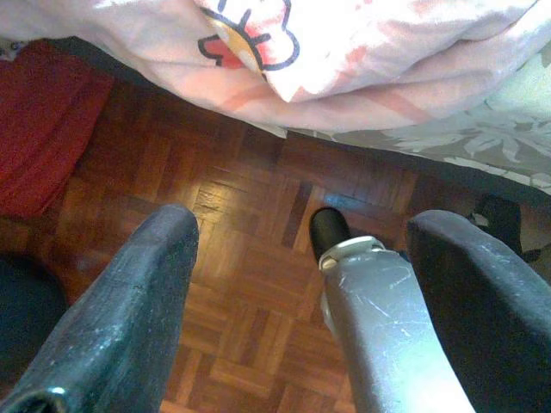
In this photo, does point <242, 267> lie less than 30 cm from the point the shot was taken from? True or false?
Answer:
false
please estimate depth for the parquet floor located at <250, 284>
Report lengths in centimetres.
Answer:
Depth: 67.2 cm.
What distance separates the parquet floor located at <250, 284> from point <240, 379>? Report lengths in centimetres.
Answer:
I'd say 19.2 cm.
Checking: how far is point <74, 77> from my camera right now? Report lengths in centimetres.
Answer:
Depth: 53.8 cm.
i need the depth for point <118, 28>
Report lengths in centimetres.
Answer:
Looks like 24.6 cm.
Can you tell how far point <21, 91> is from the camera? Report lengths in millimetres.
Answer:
That's 472 mm.
